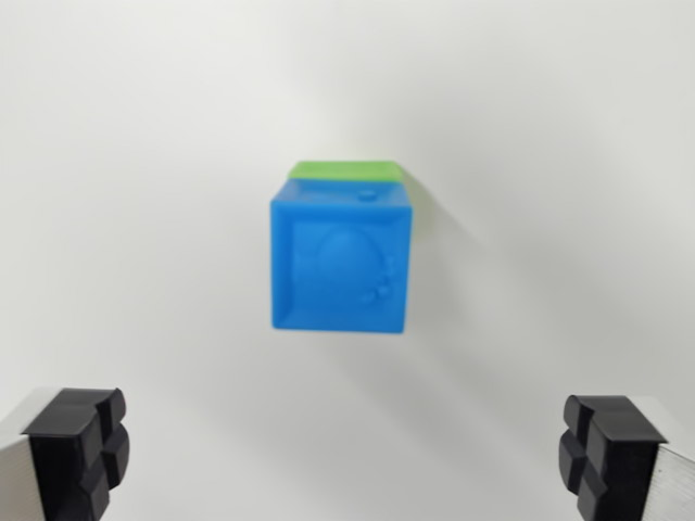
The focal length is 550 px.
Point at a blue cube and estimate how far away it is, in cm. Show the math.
Location: (341, 232)
Edges: (272, 253), (409, 258)
Size in the image = sqrt((409 - 272)^2 + (258 - 253)^2) = 137 px
True size: about 5.3 cm
Distance = focal length * true size / size in the image = 550 * 5.3 / 137 = 21.3 cm
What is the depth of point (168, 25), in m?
0.283
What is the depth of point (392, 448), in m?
0.357
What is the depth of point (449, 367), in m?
0.340
